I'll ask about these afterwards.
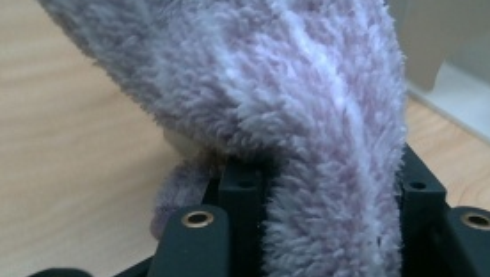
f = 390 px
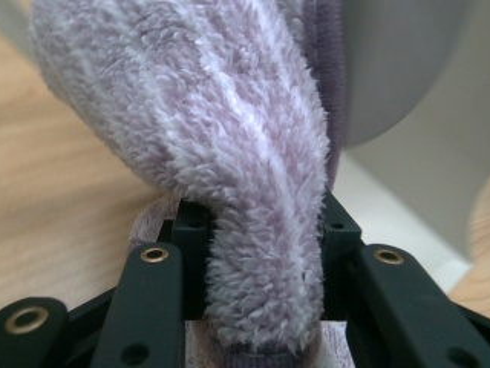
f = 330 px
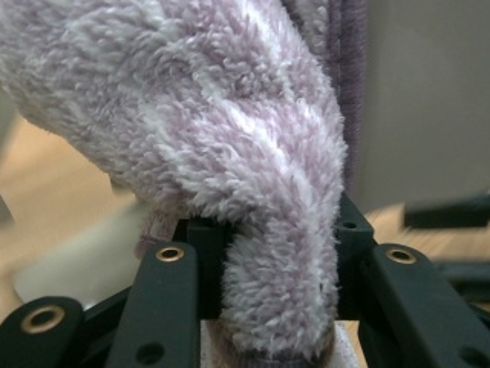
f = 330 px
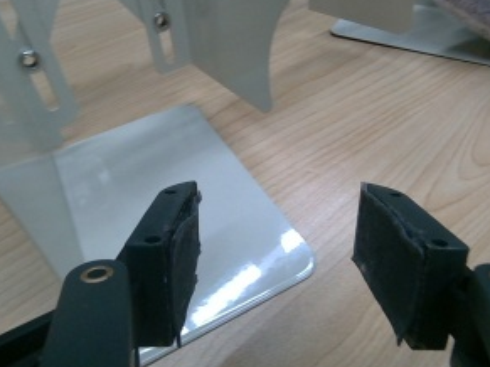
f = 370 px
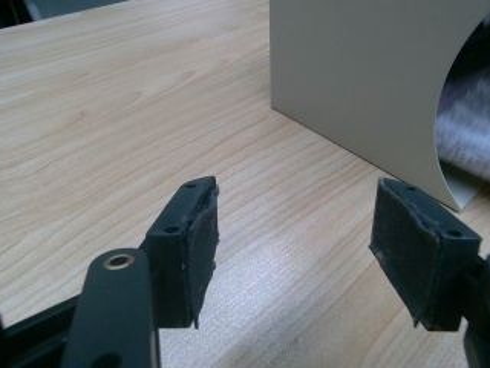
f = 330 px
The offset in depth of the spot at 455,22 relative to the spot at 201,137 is -9.1 cm.
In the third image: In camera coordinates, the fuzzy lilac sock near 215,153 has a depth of 7.6 cm.
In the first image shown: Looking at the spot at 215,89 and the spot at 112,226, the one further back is the spot at 112,226.
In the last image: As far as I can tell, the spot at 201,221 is 8.3 cm from the camera.
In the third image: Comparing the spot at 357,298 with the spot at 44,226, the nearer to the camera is the spot at 357,298.
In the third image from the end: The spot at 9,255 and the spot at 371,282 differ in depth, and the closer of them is the spot at 371,282.
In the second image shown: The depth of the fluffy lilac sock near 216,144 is 7.8 cm.
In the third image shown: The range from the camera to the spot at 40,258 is 16.6 cm.
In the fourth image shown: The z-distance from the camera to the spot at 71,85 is 25.5 cm.
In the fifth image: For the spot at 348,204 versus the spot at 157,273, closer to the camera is the spot at 157,273.
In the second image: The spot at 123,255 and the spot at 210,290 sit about 8.9 cm from each other.
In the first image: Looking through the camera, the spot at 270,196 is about 8.1 cm away.
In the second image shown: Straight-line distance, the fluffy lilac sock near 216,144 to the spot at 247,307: 3.7 cm.
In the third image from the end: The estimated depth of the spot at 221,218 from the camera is 7.9 cm.
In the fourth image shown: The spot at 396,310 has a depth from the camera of 7.9 cm.
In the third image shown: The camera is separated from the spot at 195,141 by 7.7 cm.
